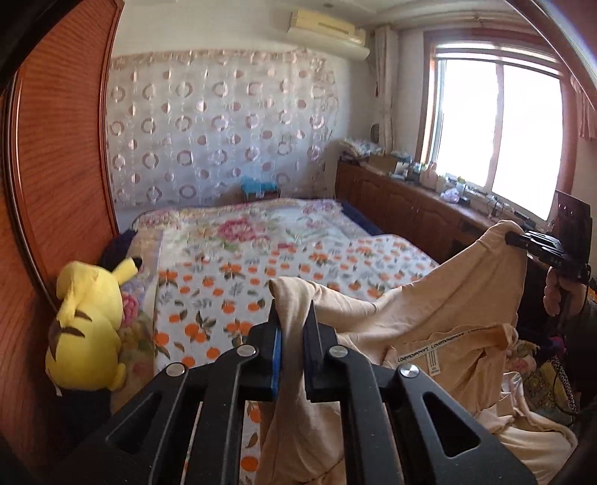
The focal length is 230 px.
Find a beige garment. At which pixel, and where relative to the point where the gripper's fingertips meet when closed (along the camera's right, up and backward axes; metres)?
(429, 317), offset (0.131, -0.029, -0.056)

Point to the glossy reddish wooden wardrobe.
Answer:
(60, 168)

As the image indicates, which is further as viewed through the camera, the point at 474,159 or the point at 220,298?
the point at 474,159

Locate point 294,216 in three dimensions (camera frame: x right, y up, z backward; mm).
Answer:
(12, 208, -1401)

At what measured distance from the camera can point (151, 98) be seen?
136.1 centimetres

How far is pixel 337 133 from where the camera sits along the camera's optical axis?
86.31 inches

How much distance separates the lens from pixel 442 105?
1507 mm

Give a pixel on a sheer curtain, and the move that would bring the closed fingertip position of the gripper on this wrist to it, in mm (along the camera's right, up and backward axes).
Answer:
(224, 141), offset (-612, 1015, -1717)

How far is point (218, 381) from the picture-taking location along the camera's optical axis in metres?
0.06

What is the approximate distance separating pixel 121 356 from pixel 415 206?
1908mm

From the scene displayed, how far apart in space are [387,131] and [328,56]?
3.328ft

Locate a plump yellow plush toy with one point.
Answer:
[90, 328]

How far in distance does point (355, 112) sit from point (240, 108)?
4.141 feet

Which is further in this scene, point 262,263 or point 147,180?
point 147,180

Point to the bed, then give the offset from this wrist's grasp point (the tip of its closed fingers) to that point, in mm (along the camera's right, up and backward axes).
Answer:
[261,253], offset (-70, 28, -393)

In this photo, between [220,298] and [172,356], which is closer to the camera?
[172,356]

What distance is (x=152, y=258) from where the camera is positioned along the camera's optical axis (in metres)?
0.80

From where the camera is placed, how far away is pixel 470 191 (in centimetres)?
140.5

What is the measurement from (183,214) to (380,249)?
1173 mm

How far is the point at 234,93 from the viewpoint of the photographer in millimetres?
1643

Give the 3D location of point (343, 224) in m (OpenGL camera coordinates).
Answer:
(0.309, 0.163, -1.386)

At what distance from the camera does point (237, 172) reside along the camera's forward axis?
203.6 cm
